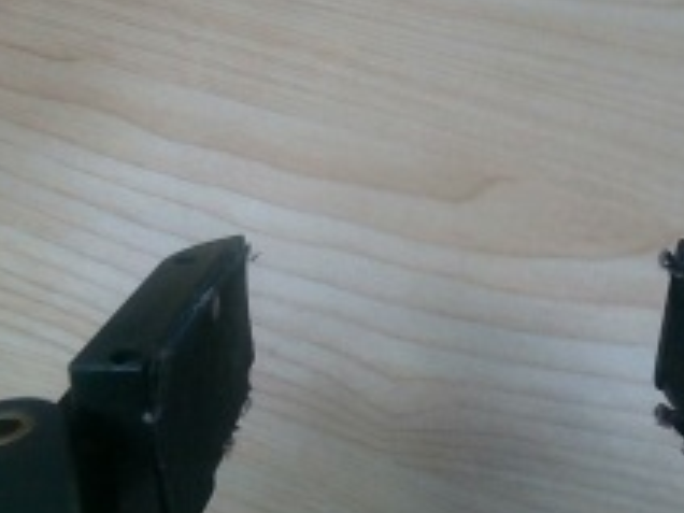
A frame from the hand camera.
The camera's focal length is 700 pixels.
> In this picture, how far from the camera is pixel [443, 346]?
Looks like 17 centimetres.
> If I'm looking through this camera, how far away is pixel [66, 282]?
The depth is 18 centimetres.
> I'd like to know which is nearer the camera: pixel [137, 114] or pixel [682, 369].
Pixel [682, 369].
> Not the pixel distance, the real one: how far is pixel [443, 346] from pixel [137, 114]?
Just about 11 centimetres.
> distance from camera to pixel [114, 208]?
The depth is 19 centimetres.
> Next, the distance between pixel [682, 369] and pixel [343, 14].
17 centimetres or so.
